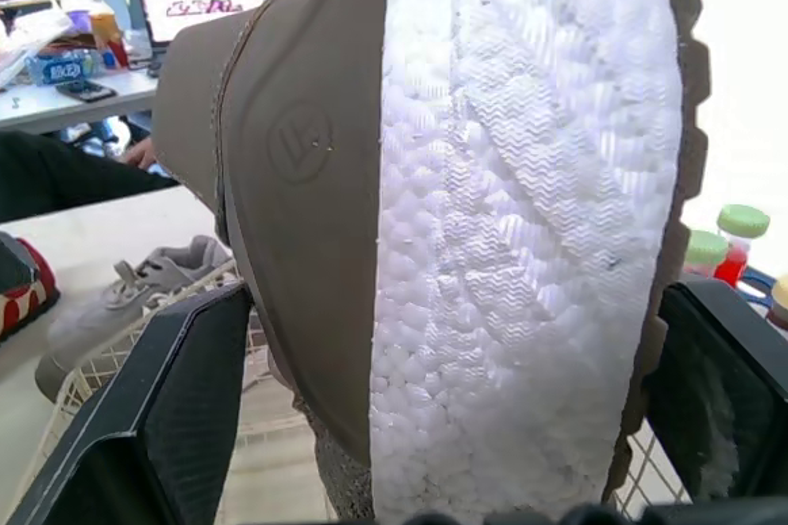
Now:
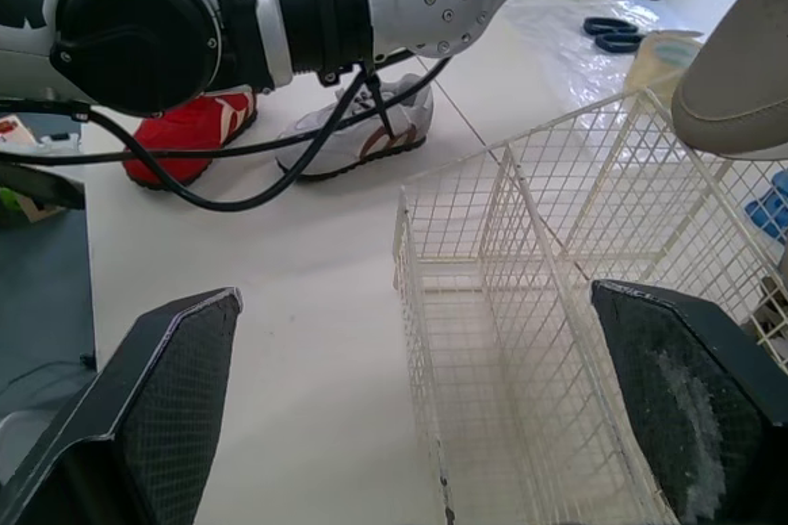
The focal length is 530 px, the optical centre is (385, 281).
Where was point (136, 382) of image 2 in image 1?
on the gripper
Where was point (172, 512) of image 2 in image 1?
on the gripper
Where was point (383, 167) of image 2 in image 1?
hidden
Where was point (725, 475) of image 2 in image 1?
on the gripper
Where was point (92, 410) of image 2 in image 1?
on the gripper
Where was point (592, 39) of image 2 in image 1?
hidden
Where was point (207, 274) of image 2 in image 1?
out of view
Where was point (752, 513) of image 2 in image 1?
on the gripper
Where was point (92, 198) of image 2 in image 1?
out of view
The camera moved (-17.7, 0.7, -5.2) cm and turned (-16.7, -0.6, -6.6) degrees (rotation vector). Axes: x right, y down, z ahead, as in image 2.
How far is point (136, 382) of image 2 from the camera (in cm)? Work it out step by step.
In image 1: it moves with the camera, so can't triangulate
Estimated depth ≈ 6.4 cm
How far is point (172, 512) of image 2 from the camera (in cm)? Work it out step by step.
In image 1: it moves with the camera, so can't triangulate
Estimated depth ≈ 6.9 cm
